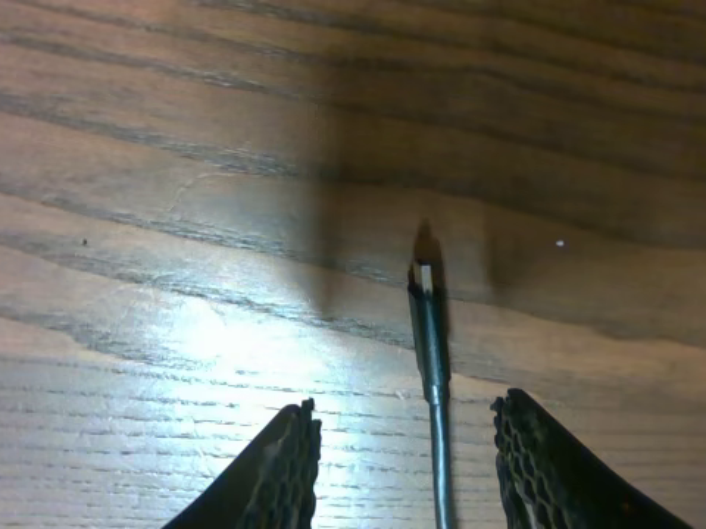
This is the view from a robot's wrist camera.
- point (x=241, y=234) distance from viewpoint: 0.111 m
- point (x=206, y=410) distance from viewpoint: 0.125 m
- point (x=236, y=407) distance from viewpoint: 0.125 m
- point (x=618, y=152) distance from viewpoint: 0.105 m
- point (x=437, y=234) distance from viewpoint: 0.111 m
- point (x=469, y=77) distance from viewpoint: 0.101 m
